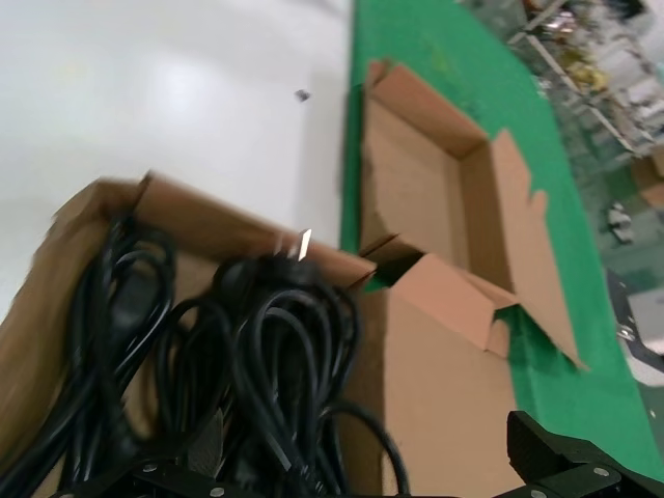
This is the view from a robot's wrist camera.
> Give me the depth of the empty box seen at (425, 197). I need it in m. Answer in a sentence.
The empty box seen at (425, 197) lies at roughly 0.494 m from the camera.
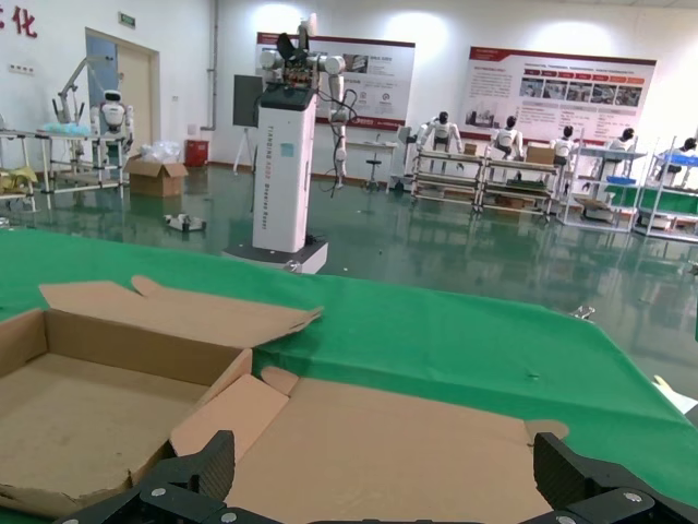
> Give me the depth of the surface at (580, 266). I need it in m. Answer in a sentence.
The surface at (580, 266) lies at roughly 4.058 m from the camera.
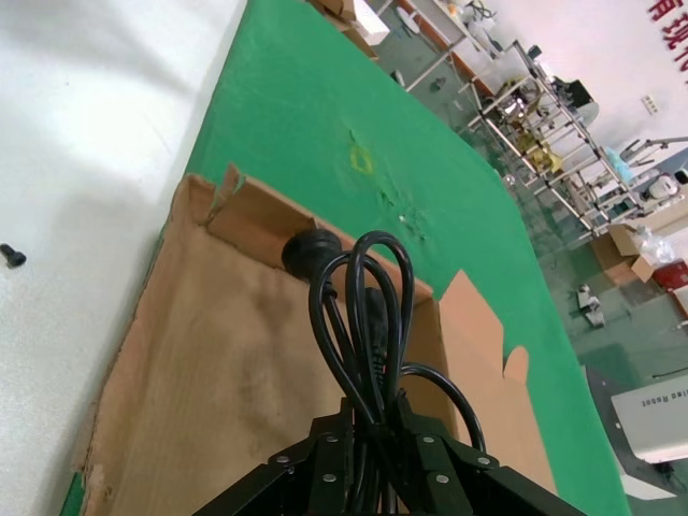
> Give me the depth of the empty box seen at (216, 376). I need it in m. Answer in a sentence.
The empty box seen at (216, 376) lies at roughly 0.234 m from the camera.
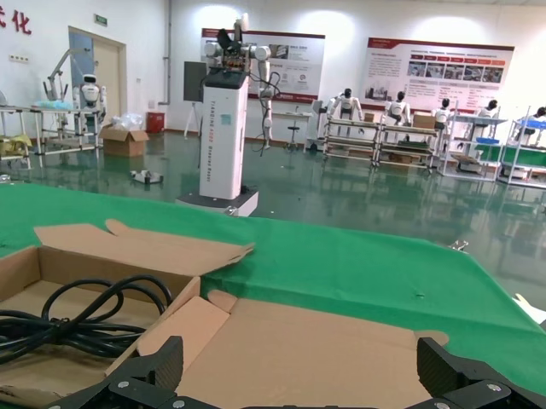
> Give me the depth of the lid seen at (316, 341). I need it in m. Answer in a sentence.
The lid seen at (316, 341) lies at roughly 0.396 m from the camera.
